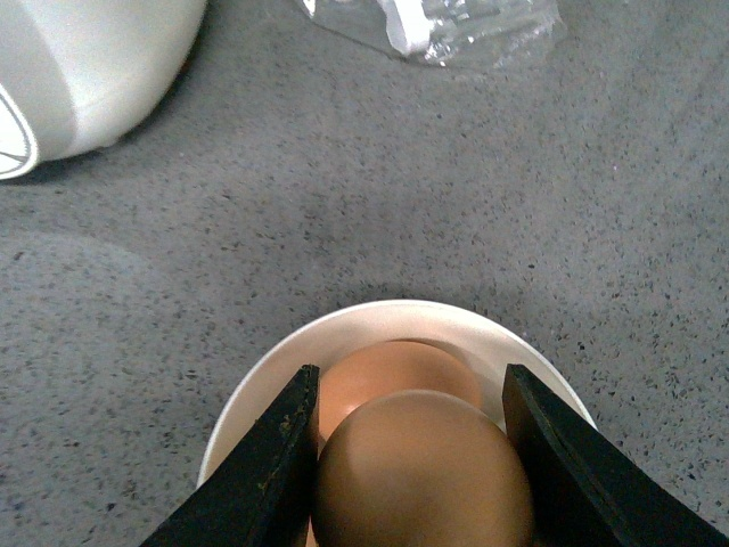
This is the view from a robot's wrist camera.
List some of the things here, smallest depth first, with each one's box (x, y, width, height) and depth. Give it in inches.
1. white bowl: [198, 300, 397, 187], 5.9 in
2. white plastic container: [0, 0, 206, 180], 7.7 in
3. clear plastic bag: [296, 0, 270, 68], 10.6 in

